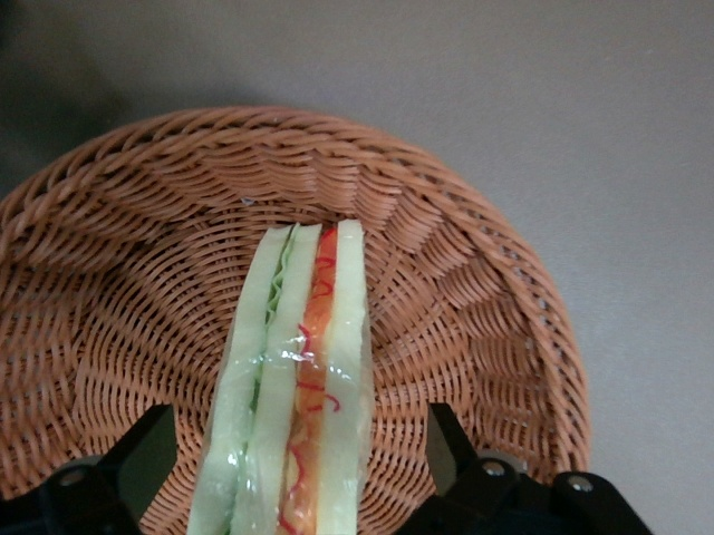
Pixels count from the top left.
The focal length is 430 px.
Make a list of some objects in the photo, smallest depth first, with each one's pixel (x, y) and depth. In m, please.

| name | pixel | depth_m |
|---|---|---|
| wrapped sandwich | [286, 449] | 0.137 |
| brown wicker basket | [124, 262] | 0.217 |

